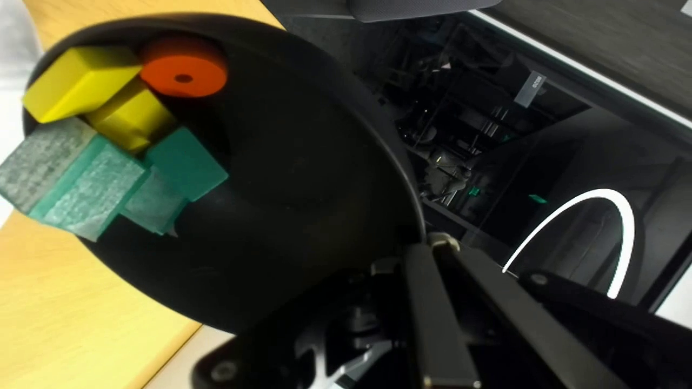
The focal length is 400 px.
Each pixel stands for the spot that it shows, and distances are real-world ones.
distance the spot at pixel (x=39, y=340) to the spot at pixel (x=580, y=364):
44.5 centimeters.
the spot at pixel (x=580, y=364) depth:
7.7 centimeters.
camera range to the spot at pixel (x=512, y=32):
194.7 centimeters.
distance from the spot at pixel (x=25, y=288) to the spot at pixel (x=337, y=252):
26.8 centimeters.
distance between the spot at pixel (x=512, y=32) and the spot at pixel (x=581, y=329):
215.6 centimeters.
